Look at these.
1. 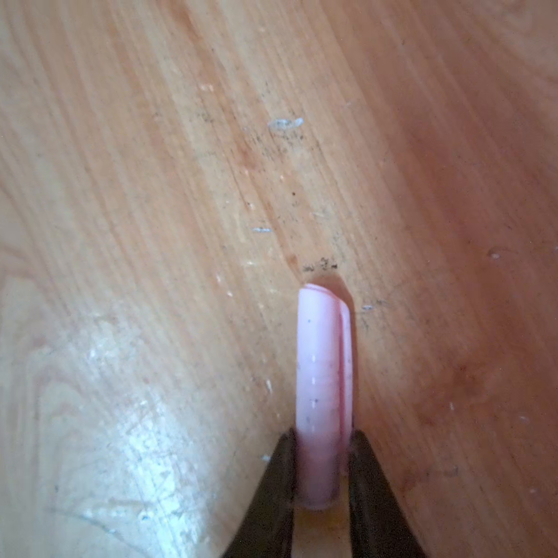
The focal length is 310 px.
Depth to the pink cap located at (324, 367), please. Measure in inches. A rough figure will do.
4
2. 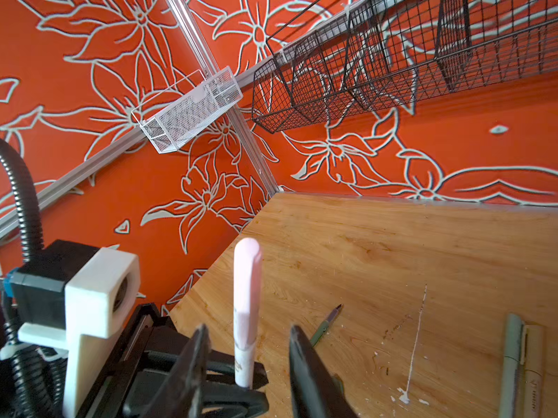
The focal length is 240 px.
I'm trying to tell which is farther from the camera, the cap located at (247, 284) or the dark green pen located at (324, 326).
dark green pen
